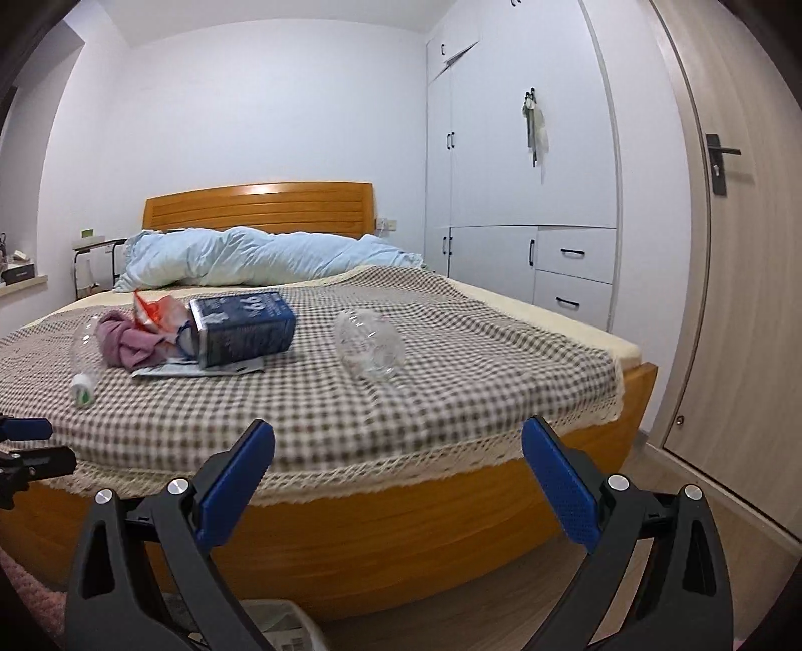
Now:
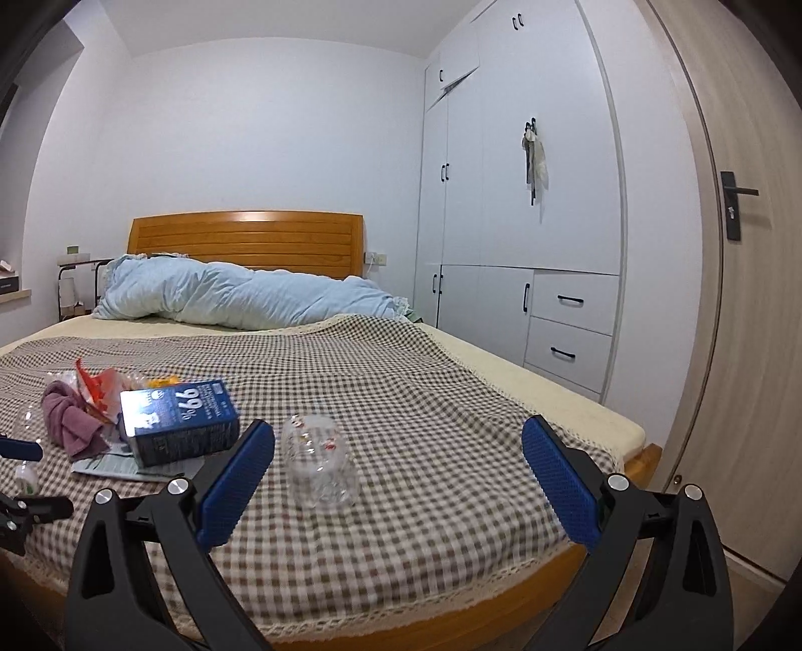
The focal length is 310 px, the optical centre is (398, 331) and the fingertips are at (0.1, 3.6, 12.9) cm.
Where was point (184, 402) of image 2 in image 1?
[248, 306]
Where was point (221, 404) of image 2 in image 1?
[281, 307]
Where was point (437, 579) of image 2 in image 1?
[475, 422]
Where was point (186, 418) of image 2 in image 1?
[251, 316]
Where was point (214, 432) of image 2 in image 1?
[274, 330]
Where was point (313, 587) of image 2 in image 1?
[372, 426]
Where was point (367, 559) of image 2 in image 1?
[416, 403]
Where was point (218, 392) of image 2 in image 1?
[277, 300]
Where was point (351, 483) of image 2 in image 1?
[394, 362]
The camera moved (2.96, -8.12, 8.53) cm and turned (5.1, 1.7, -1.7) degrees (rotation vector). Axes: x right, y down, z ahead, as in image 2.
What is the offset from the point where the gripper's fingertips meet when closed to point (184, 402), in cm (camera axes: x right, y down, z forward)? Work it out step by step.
Match in image 1: (248, 306)
Lens distortion: too large to triangulate
Depth by eye ≈ 26.1 cm
Right of the camera ≈ -22.4 cm
Down from the camera ≈ 7.4 cm
From the fingertips = (right, down, depth) - fingertips = (-22.4, 7.4, 26.1) - (0.1, 3.6, 12.9) = (-22.5, 3.8, 13.2) cm
Between the fingers? no
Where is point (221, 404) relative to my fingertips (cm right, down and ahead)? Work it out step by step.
Match in image 1: (281, 307)
Lens distortion: too large to triangulate
Depth by eye ≈ 29.0 cm
Right of the camera ≈ -19.2 cm
Down from the camera ≈ 7.9 cm
From the fingertips = (right, down, depth) - fingertips = (-19.2, 7.9, 29.0) - (0.1, 3.6, 12.9) = (-19.3, 4.3, 16.1) cm
Between the fingers? no
